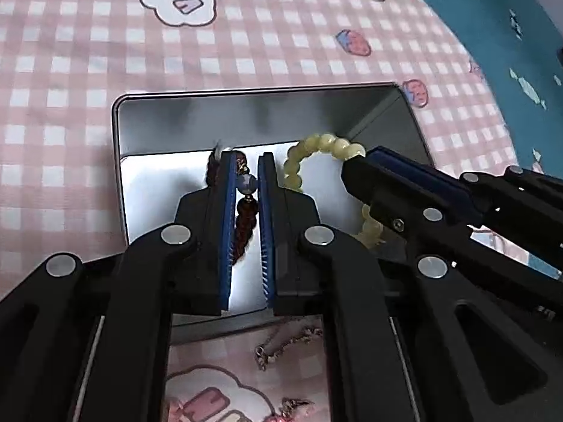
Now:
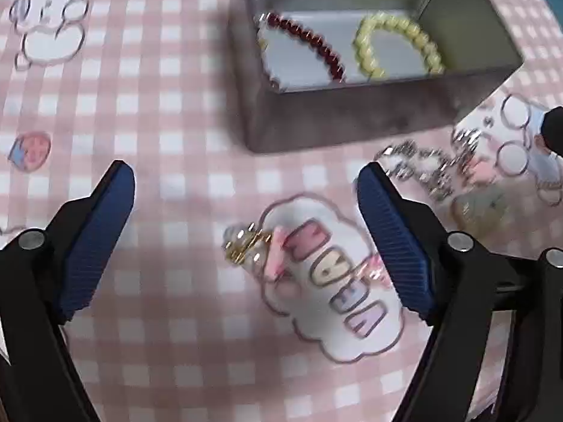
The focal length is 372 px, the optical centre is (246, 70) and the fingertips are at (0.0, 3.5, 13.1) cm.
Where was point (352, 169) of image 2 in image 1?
[253, 339]
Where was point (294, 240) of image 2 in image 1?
[193, 406]
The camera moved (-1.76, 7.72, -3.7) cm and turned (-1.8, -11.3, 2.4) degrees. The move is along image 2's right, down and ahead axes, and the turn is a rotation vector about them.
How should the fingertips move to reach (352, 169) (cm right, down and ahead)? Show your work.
Match in image 1: (253, 339)
Lens distortion: too large to triangulate
Depth ≈ 18.9 cm
Right of the camera ≈ 5.7 cm
Down from the camera ≈ 5.4 cm
From the fingertips = (right, down, depth) − fingertips = (5.7, 5.4, 18.9) − (0.0, 3.5, 13.1) = (5.7, 1.9, 5.8) cm
Between the fingers? no
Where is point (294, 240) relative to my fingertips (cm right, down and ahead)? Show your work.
Match in image 1: (193, 406)
Lens distortion: too large to triangulate
Depth ≈ 16.6 cm
Right of the camera ≈ 2.4 cm
Down from the camera ≈ 8.3 cm
From the fingertips = (right, down, depth) − fingertips = (2.4, 8.3, 16.6) − (0.0, 3.5, 13.1) = (2.4, 4.8, 3.5) cm
Between the fingers? no
